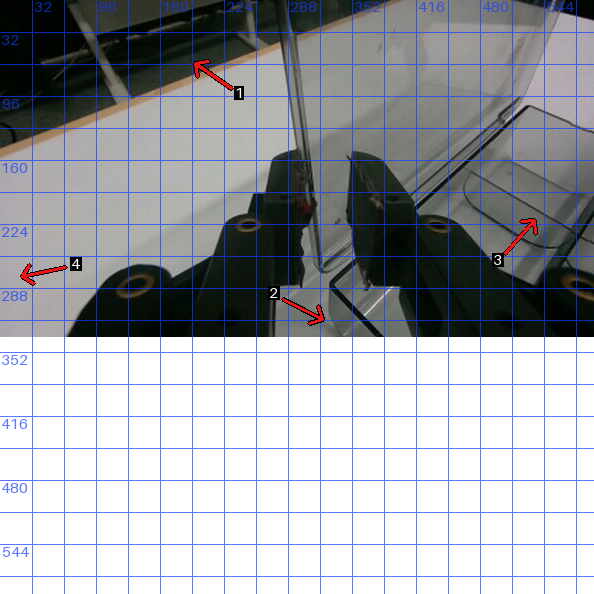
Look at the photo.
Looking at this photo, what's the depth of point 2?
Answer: 15.5 cm
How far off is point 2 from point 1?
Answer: 171.1 cm
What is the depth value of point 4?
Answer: 17.6 cm
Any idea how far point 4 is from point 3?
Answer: 29.6 cm
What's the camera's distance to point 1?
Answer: 163.8 cm
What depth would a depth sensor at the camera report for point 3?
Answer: 16.9 cm
